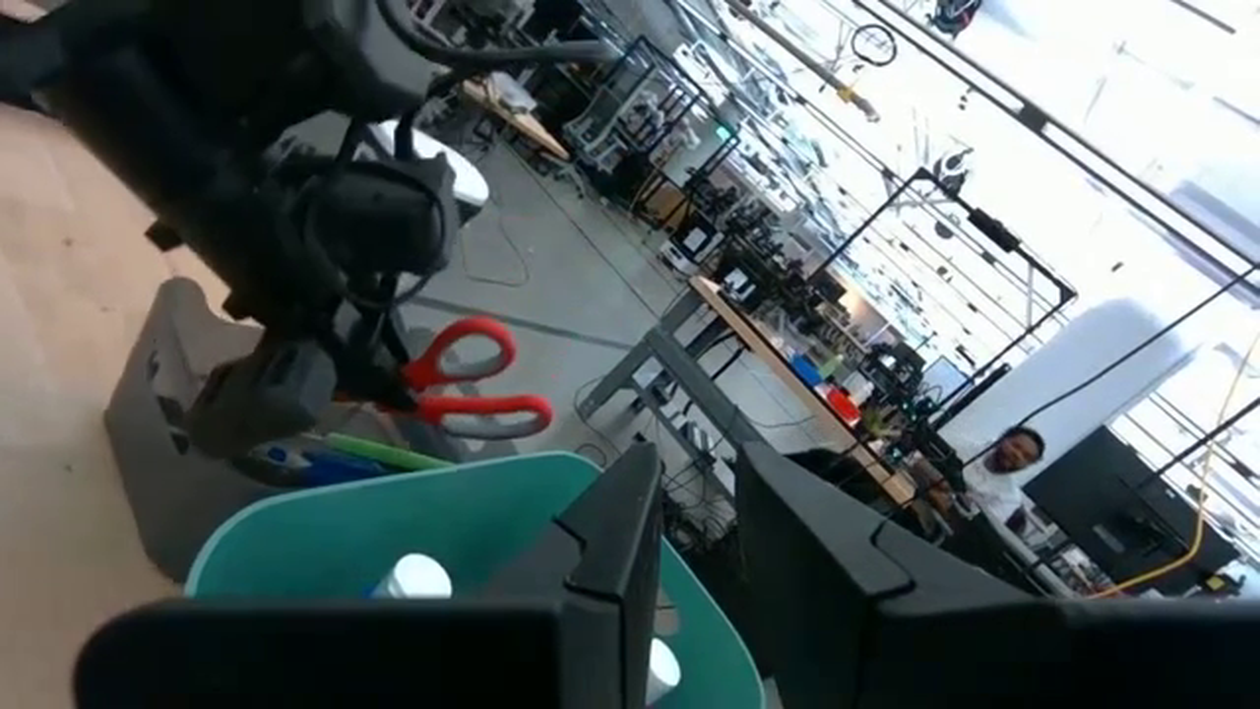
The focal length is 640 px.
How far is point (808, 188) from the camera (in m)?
4.655
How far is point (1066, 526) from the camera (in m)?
2.255
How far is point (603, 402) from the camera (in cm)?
300.1
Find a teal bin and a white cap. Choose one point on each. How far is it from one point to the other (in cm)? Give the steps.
Teal bin: pixel (312, 542), depth ~ 24.1 cm
White cap: pixel (418, 580), depth ~ 25.9 cm
Offset across the image ~ 4.0 cm
Depth offset = 25.9 - 24.1 = 1.8 cm
Straight-line distance = sqrt(offset across the image**2 + depth offset**2) = sqrt(4.0**2 + 1.8**2) = 4.4 cm
